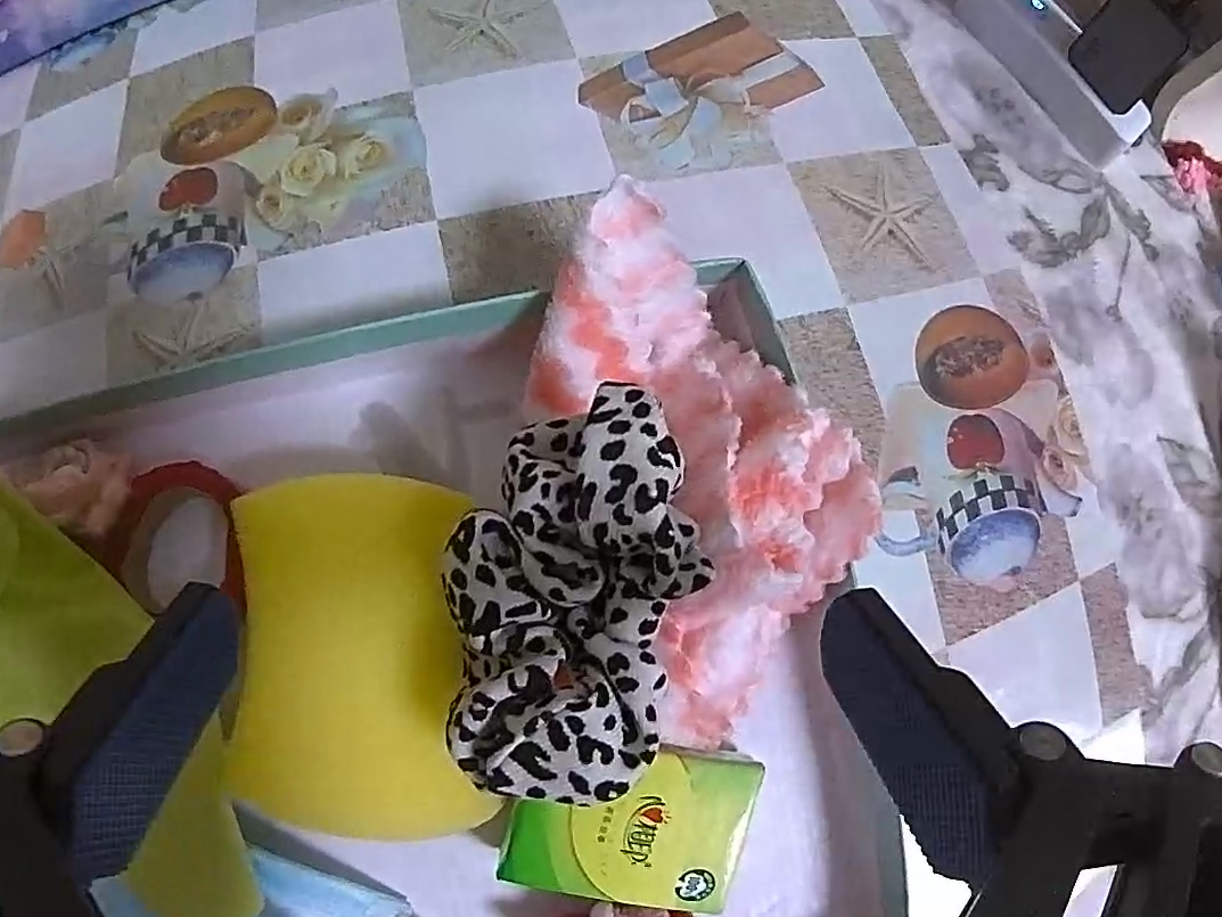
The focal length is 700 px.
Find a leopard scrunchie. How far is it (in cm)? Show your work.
Position in the image: (570, 596)
Opposite edges: (444, 553), (661, 620)
Size in pixels = √((661 - 444)² + (620 - 553)²) = 227 px
Physical size ≈ 5.0 cm
Distance = focal length · physical size / size in pixels = 700 · 5.0 / 227 = 15.4 cm
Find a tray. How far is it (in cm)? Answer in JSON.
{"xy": [331, 346], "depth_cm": 19.8}
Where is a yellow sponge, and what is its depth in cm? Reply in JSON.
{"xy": [339, 640], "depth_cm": 16.5}
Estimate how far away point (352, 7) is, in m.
0.28
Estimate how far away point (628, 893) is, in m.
0.15
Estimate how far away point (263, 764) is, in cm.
15.5
